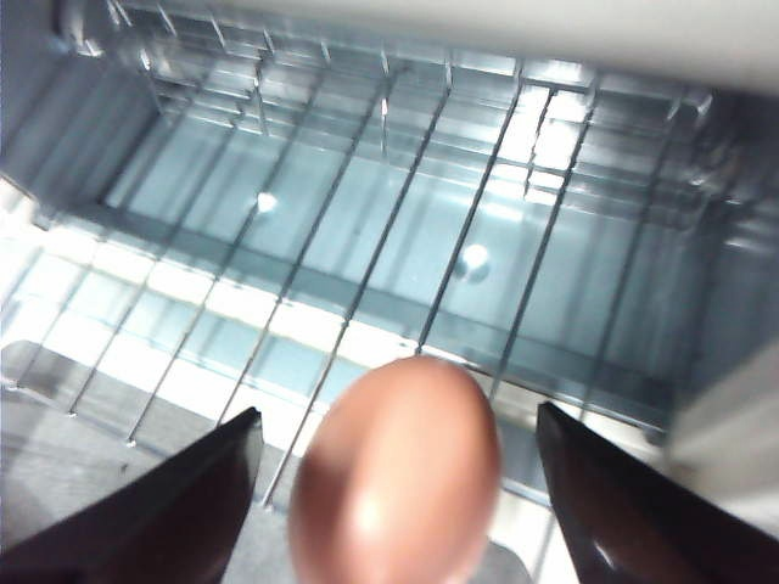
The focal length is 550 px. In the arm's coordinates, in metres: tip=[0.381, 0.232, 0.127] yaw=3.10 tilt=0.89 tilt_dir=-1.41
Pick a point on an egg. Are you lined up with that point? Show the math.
Egg: at (401, 476)
Going straight down, the gripper lands at: (403, 421)
Offset right in the picture ≈ 0.002 m
Offset up in the picture ≈ -0.014 m
Picture right, in the arm's axes = (cos(yaw), sin(yaw)) = (cos(3.10), sin(3.10)) = (-0.999, 0.042)
Picture up, in the arm's axes = (-sin(yaw), cos(yaw)) = (-0.042, -0.999)
Move = offset right × picture right + offset up × picture up = 0.002 × (-0.999, 0.042) + (-0.014) × (-0.042, -0.999) = (-0.001, 0.014) m
Target = tip + move = (0.381, 0.232) + (-0.001, 0.014) = (0.380, 0.246) m
Distance to move = √((-0.001)² + 0.014²) = 0.014 m
Lined up (within 0.02 m)? 0.014 < 0.02, so yes
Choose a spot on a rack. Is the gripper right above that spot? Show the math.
Rack: at (366, 243)
Going straight down, the gripper lands at: (403, 421)
Offset right in the picture ≈ -0.033 m
Offset up in the picture ≈ 0.097 m
Picture right, in the arm's axes = (cos(yaw), sin(yaw)) = (cos(3.10), sin(3.10)) = (-0.999, 0.042)
Picture up, in the arm's axes = (-sin(yaw), cos(yaw)) = (-0.042, -0.999)
Move = offset right × picture right + offset up × picture up = -0.033 × (-0.999, 0.042) + 0.097 × (-0.042, -0.999) = (0.029, -0.098) m
Target = tip + move = (0.381, 0.232) + (0.029, -0.098) = (0.410, 0.134) m
Distance to move = √(0.029² + (-0.098)²) = 0.102 m
Lined up (within 0.02 m)? 0.102 ≥ 0.02, so no
